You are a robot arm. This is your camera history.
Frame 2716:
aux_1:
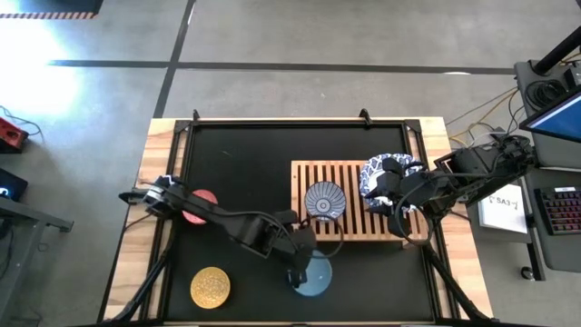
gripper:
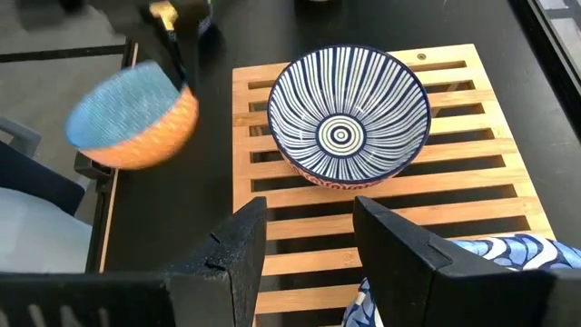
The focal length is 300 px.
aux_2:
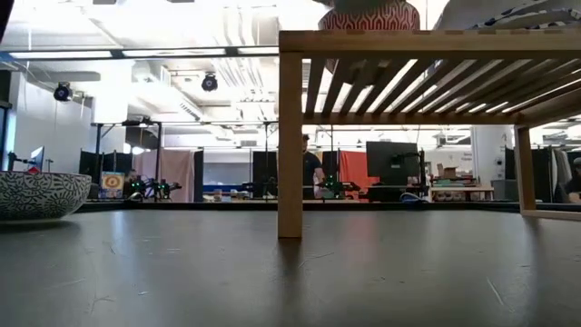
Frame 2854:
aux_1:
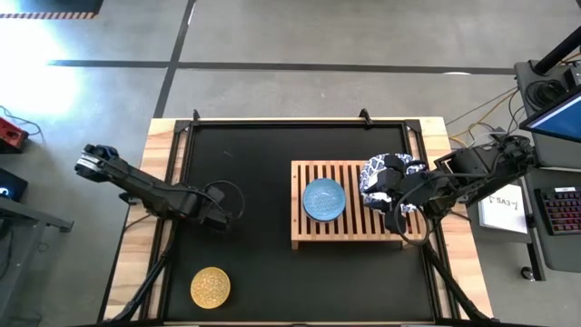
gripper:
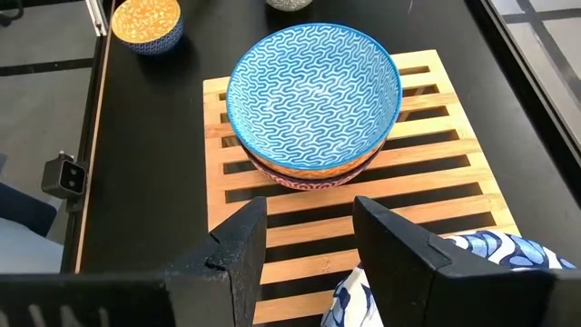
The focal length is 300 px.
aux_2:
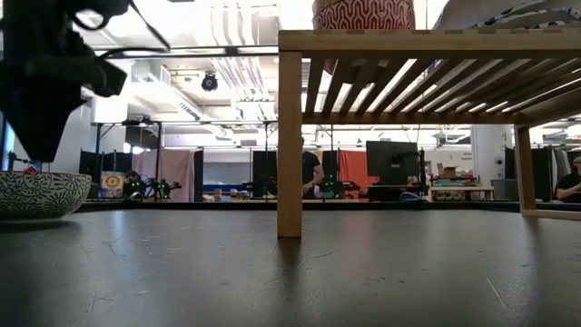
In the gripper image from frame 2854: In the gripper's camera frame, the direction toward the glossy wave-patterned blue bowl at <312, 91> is up.
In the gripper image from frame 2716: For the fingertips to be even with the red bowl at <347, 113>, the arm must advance 16.2 centimeters.
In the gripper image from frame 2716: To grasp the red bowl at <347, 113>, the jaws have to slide right.
